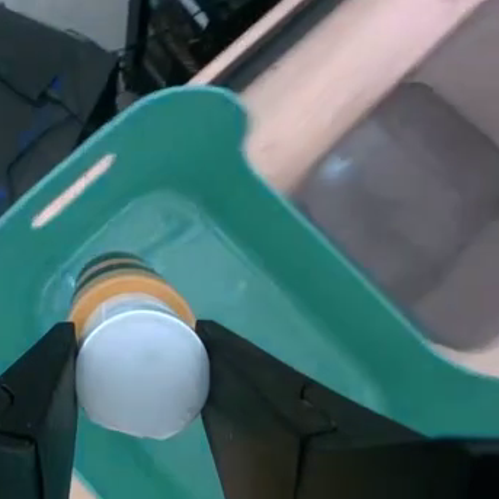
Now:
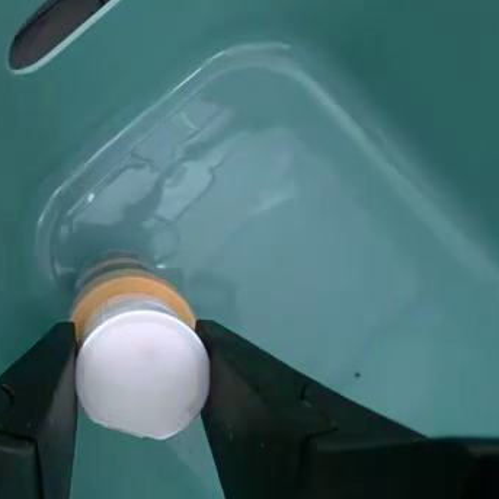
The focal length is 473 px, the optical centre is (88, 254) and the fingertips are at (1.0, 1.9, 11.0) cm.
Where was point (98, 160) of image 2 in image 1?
[76, 259]
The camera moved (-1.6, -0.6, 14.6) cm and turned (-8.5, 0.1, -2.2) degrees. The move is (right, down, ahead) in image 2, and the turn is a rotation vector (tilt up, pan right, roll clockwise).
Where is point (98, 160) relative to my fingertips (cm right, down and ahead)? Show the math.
Match in image 1: (76, 259)
Lens distortion: small, but there's too little parallax to triangulate reliably
Depth by eye ≈ 19.1 cm
Right of the camera = (x - centre x) × depth / focal length = (98 - 88) × 19.1 / 473 = 0.4 cm
Down from the camera = (y - centre y) × depth / focal length = (160 - 254) × 19.1 / 473 = -3.8 cm
From the fingertips = (right, down, depth) - fingertips = (0.4, -3.8, 19.1) - (1.0, 1.9, 11.0) = (-0.6, -5.7, 8.1) cm
Between the fingers? no
